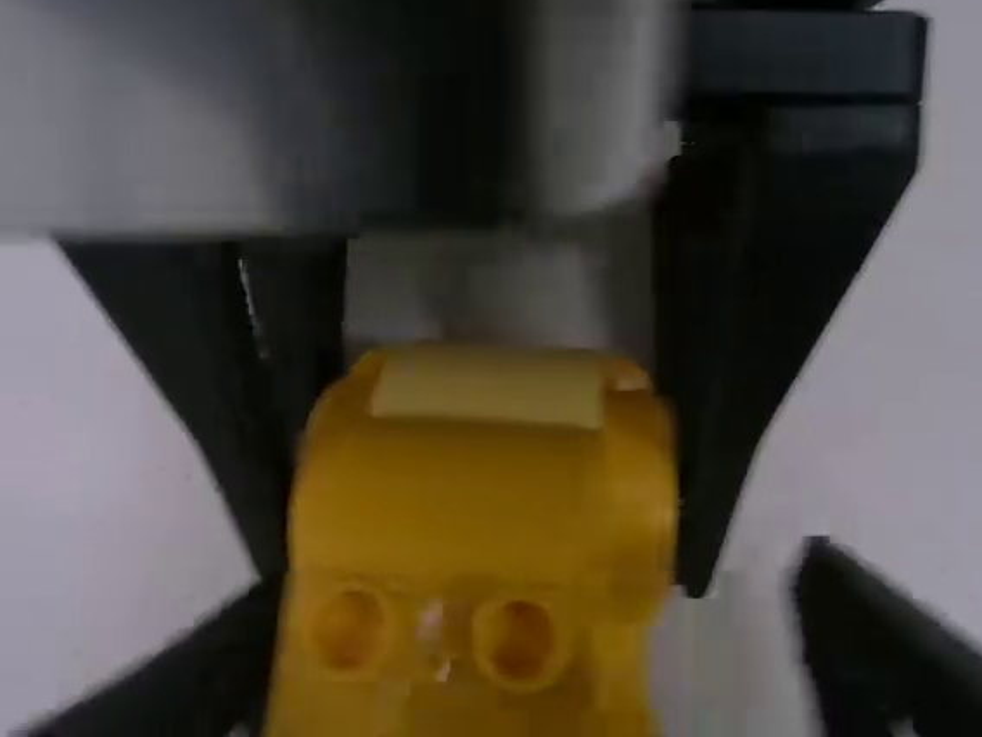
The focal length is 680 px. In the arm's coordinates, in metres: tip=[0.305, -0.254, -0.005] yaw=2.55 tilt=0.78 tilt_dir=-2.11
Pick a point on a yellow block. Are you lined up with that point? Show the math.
Yellow block: pixel (481, 530)
Spot straight below the gripper: (571, 573)
Offset right in the picture ≈ -0.009 m
Offset up in the picture ≈ 0.005 m
Picture right, in the arm's axes = (cos(yaw), sin(yaw)) = (cos(2.55), sin(2.55)) = (-0.830, 0.558)
Picture up, in the arm's axes = (-sin(yaw), cos(yaw)) = (-0.558, -0.830)
Move = offset right × picture right + offset up × picture up = -0.009 × (-0.830, 0.558) + 0.005 × (-0.558, -0.830) = (0.005, -0.009) m
Target = tip + move = (0.305, -0.254) + (0.005, -0.009) = (0.310, -0.263) m
Distance to move = √(0.005² + (-0.009)²) = 0.010 m
Lined up (within 0.02 m)? 0.010 < 0.02, so yes
